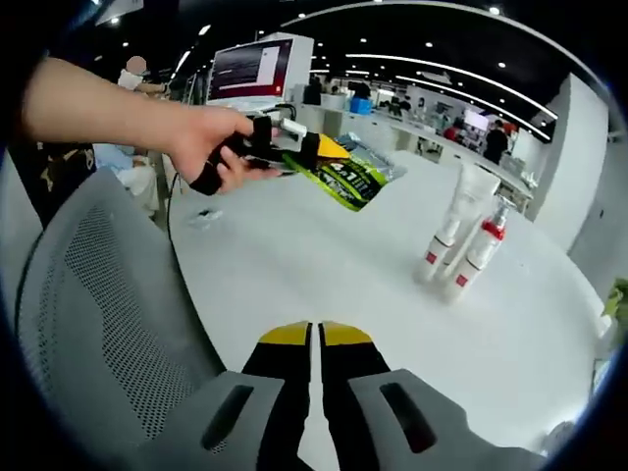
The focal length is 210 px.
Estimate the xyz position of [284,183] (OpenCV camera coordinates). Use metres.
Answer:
(-0.079, -0.120, 0.503)

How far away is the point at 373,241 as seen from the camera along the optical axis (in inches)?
14.15

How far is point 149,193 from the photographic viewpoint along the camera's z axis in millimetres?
1188

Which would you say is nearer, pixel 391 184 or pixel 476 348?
pixel 476 348

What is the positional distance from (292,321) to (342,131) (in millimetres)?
3176

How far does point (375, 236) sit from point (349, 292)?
0.14 meters

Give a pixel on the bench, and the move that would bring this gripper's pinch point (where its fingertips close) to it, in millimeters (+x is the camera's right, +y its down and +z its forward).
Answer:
[324,265], offset (1, -6, 177)

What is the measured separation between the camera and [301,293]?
259 millimetres

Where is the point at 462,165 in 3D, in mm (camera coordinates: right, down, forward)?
(198, -90, 219)

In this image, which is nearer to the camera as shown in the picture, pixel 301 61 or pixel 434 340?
pixel 434 340

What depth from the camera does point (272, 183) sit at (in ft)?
1.64

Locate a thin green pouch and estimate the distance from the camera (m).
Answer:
(353,177), 0.261 m

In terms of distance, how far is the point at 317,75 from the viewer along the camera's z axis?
4399 millimetres

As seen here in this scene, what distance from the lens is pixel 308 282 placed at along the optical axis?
0.907 ft

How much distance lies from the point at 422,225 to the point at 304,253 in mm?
282

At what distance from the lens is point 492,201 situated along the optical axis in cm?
19.9

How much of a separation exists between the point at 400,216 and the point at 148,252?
1.603 ft

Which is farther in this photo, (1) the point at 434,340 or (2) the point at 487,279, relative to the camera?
(2) the point at 487,279

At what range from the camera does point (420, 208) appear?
48.9 cm

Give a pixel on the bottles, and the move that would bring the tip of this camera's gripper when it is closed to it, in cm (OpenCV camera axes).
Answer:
(477, 257), offset (19.3, -2.3, 7.5)
